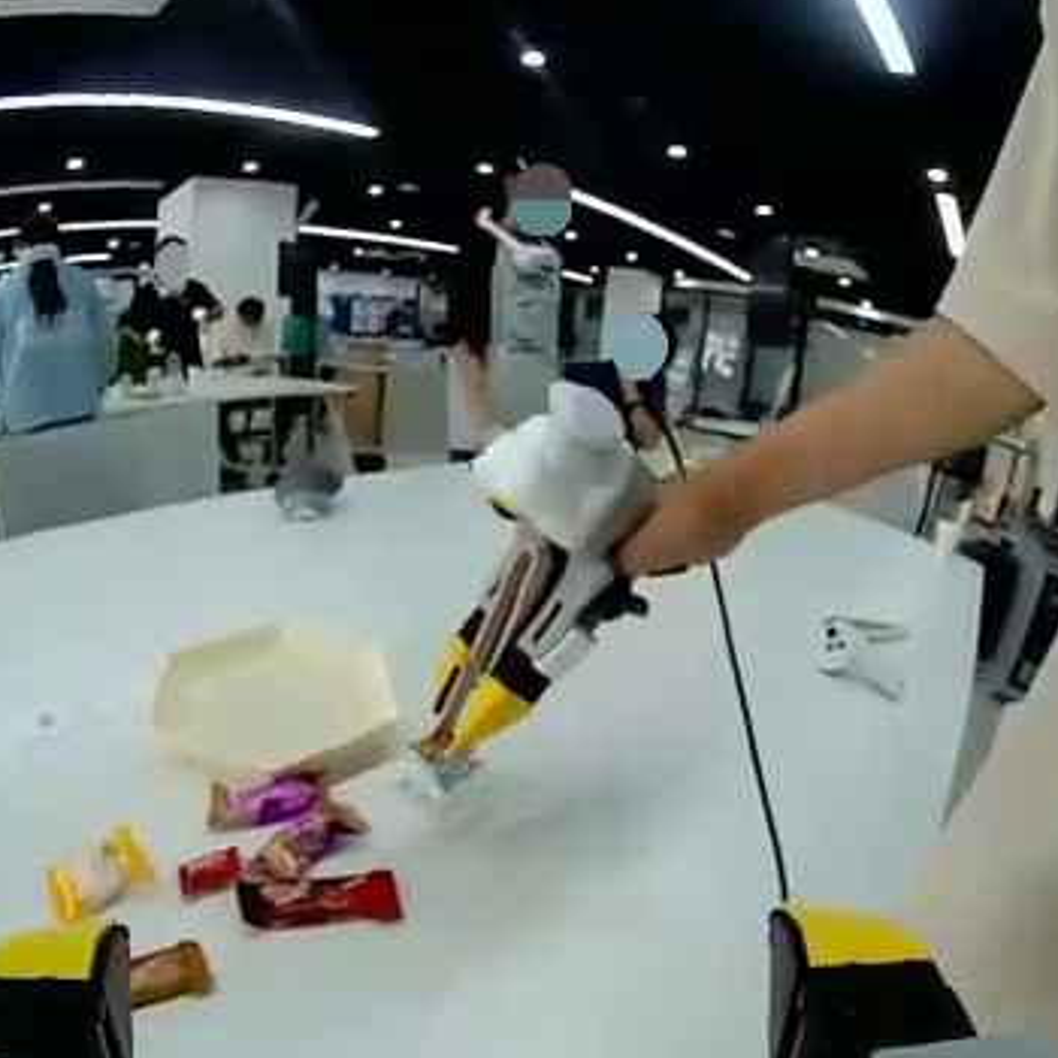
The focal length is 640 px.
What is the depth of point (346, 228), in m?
5.253
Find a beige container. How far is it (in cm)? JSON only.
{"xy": [270, 702], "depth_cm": 53.4}
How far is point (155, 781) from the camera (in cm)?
43.6
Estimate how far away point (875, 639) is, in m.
0.744
